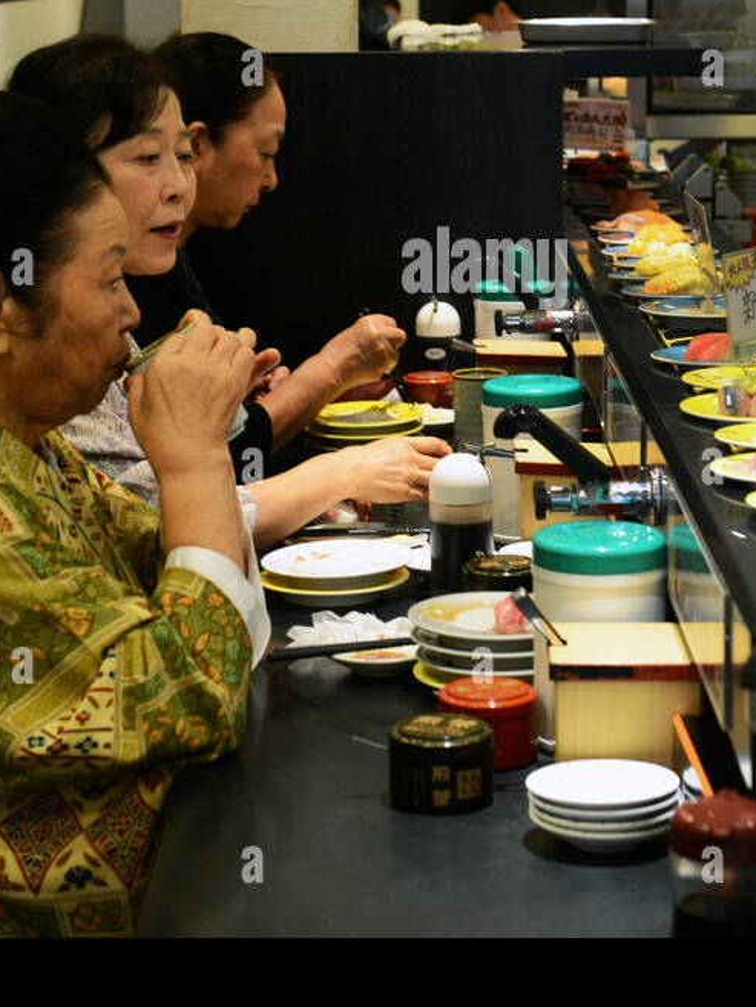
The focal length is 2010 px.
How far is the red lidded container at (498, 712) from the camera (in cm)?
211.3
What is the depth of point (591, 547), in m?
2.232
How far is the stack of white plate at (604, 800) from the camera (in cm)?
187.3
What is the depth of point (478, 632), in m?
2.295
